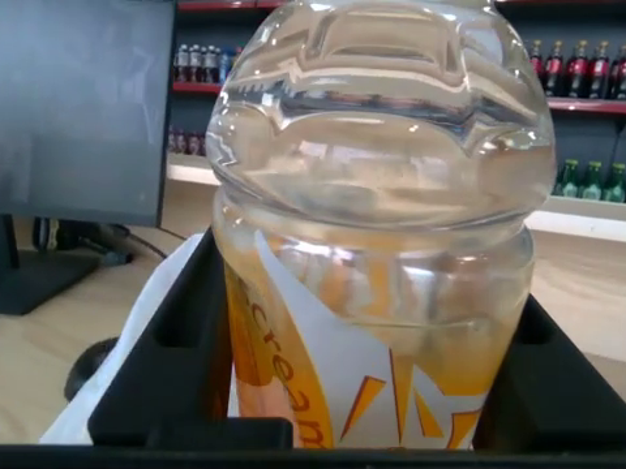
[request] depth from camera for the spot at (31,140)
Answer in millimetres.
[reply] 521 mm
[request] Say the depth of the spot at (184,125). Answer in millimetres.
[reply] 2077 mm
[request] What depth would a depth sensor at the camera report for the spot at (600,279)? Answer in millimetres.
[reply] 477 mm
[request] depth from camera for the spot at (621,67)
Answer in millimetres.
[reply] 1505 mm
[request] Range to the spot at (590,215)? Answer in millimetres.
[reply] 405 mm
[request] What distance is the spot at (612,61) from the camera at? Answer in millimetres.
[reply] 1556 mm
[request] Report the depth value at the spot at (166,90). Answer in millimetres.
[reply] 520 mm
